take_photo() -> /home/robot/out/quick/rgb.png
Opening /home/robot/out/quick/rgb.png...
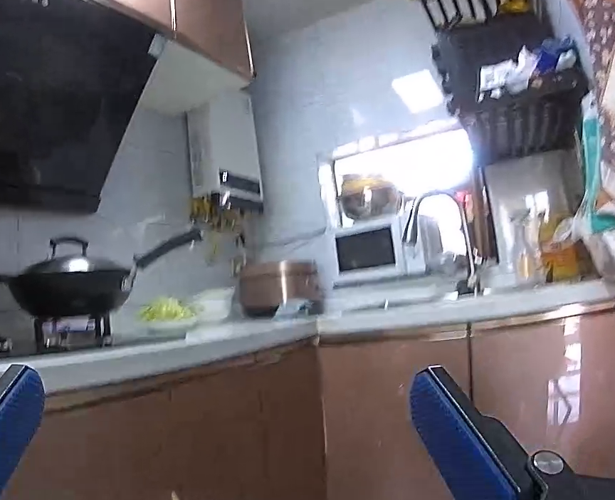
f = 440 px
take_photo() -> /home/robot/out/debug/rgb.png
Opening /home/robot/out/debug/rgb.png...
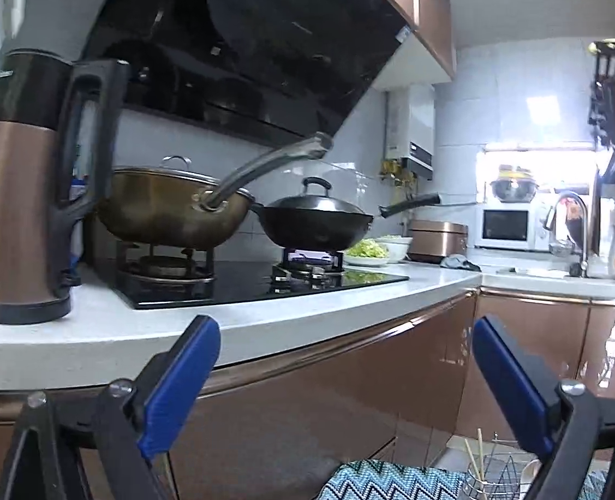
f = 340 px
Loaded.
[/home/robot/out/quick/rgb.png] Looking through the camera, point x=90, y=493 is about 2 feet away.
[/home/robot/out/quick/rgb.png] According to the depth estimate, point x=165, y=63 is 4 feet from the camera.
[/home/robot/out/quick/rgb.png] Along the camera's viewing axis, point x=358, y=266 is 6 feet out.
